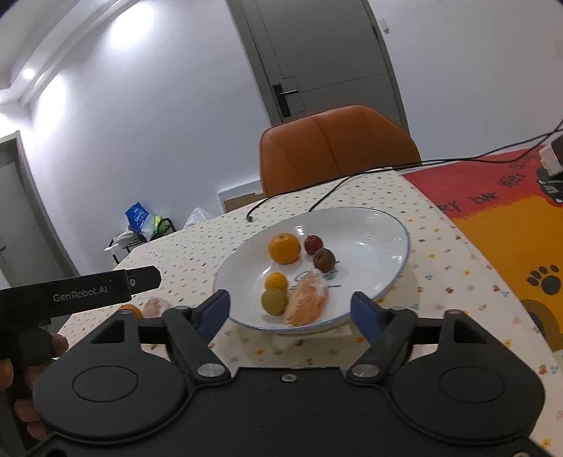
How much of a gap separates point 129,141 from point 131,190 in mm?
410

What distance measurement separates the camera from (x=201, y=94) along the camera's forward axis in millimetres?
1548

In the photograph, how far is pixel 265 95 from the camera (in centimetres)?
154.6

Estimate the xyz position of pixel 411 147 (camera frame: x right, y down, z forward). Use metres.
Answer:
(0.357, -0.251, 0.684)

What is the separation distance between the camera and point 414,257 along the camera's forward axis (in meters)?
0.261

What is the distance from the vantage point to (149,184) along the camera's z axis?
184.0 centimetres

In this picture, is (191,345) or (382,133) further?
(382,133)

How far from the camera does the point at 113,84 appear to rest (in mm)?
1474

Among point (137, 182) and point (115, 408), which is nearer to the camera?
point (115, 408)

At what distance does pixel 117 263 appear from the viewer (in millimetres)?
1930

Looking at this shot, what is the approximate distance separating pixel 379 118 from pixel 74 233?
9.543 ft

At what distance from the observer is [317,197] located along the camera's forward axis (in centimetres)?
52.2

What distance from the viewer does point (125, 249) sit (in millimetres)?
2070

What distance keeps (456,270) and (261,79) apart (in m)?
1.687

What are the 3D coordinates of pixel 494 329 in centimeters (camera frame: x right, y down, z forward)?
(15.6, 7.4, 14.4)

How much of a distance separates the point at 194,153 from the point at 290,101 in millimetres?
760

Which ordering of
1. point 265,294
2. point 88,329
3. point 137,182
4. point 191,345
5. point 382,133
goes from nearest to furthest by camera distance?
point 191,345, point 265,294, point 88,329, point 382,133, point 137,182

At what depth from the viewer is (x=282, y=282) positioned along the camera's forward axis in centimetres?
26.4

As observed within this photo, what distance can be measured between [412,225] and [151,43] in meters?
2.092

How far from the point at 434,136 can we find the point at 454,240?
130.0 cm

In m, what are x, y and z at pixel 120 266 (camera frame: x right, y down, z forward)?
(-0.427, 0.086, 0.559)

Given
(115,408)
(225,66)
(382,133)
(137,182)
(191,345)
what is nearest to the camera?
(115,408)

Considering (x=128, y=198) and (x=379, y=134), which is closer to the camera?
(x=379, y=134)
